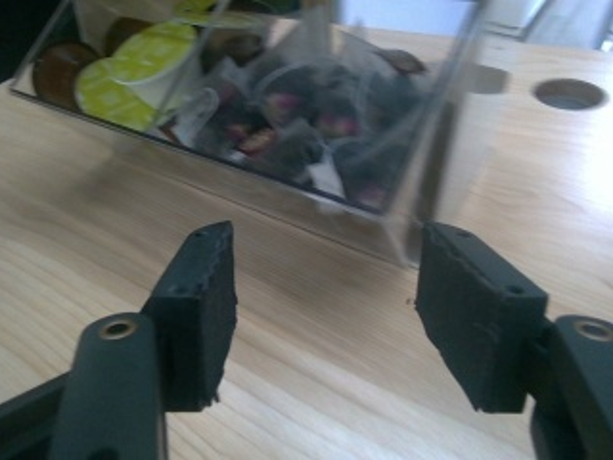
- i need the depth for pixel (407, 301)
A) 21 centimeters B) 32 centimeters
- A
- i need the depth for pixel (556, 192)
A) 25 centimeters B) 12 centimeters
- A
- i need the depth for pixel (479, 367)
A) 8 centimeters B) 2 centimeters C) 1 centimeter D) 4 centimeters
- A
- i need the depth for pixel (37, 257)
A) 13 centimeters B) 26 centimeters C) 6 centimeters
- B
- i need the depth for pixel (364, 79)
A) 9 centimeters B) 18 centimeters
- B
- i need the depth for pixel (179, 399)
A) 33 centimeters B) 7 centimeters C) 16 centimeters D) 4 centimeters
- B
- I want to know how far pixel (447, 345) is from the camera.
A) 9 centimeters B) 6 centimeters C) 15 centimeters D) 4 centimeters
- A
